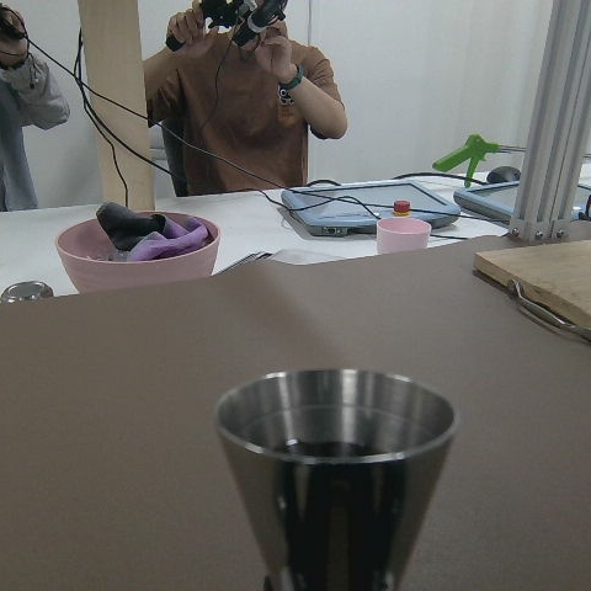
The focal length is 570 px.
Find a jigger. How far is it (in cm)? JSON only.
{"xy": [326, 424], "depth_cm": 19.7}
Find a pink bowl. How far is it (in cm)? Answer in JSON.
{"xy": [83, 243], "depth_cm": 72.8}
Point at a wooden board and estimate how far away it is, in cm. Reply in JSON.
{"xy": [564, 277], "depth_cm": 53.3}
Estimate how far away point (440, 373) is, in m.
0.41
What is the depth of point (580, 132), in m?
0.62
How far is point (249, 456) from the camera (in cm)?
15.8
